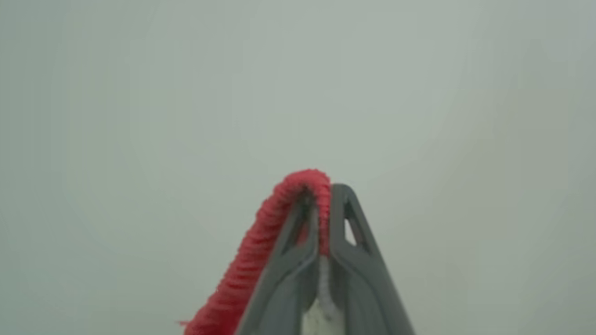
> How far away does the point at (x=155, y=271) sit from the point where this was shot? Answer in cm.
50.7 centimeters
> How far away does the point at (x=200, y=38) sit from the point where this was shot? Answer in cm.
47.4 centimeters
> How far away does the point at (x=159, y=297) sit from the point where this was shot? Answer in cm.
51.3 centimeters
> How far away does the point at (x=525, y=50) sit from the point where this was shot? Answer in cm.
44.2 centimeters
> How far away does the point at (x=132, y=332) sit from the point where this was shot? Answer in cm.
51.3 centimeters
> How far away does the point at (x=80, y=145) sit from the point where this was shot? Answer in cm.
46.6 centimeters
